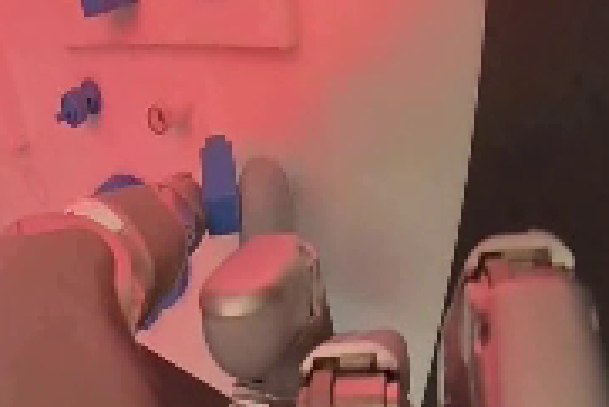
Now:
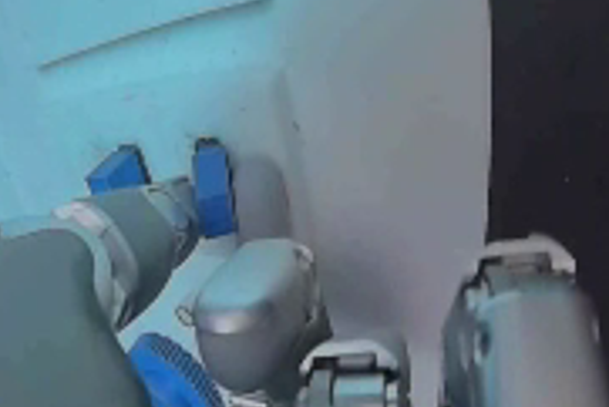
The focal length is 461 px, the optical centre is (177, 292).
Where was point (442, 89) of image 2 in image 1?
out of view
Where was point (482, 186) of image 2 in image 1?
out of view
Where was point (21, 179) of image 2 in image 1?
out of view
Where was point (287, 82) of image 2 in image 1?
out of view
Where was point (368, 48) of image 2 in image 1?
out of view
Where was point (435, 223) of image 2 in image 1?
out of view
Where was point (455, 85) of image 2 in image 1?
out of view
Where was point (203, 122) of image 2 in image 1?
out of view
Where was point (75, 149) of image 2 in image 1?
out of view
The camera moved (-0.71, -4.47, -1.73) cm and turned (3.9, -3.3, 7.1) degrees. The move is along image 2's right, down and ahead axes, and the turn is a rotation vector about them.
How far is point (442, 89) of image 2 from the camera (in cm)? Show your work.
Same point in image 1: out of view, so can't triangulate
Estimated depth: about 9.1 cm
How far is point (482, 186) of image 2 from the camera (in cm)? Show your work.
Same point in image 1: out of view, so can't triangulate
Estimated depth: about 9.6 cm
